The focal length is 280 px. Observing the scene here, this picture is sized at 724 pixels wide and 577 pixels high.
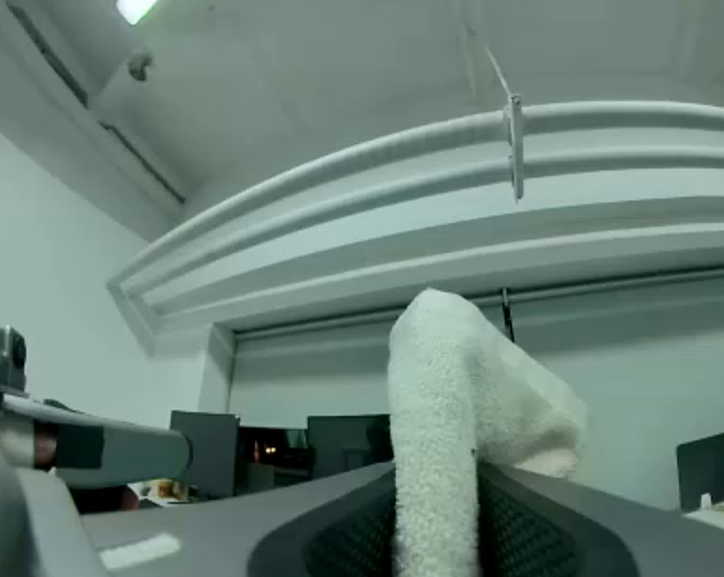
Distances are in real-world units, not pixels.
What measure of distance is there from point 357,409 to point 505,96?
63.31 inches

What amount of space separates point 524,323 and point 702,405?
0.725 m

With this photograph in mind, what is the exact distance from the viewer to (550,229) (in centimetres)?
81.3

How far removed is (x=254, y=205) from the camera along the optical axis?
3.003ft

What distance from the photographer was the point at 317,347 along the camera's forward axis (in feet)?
4.066

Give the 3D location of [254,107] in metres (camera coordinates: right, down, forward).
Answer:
(-0.653, -1.011, 1.548)

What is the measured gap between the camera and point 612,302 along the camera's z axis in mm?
737

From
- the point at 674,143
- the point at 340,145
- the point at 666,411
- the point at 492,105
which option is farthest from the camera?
the point at 340,145

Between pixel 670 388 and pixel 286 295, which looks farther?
pixel 286 295

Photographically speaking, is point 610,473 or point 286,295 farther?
point 286,295

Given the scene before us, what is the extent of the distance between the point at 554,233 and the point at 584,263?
0.493 ft

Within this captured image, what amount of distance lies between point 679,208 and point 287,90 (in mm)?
1863

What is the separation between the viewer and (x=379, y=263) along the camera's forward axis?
110.5 centimetres

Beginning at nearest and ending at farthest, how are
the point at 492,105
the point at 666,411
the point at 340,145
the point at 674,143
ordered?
the point at 666,411 < the point at 674,143 < the point at 492,105 < the point at 340,145

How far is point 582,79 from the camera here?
965 millimetres

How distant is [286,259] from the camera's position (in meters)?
1.184

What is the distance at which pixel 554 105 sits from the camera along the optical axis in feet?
1.688

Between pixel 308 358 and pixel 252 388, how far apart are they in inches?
13.56

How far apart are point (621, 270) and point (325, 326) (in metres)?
1.193

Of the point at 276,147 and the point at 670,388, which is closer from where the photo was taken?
the point at 670,388

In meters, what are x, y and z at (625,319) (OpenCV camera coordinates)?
(0.893, 0.081, 0.691)

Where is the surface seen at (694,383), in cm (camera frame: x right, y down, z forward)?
(107.0, 28.5, 47.0)

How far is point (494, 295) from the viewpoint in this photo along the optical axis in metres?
0.948
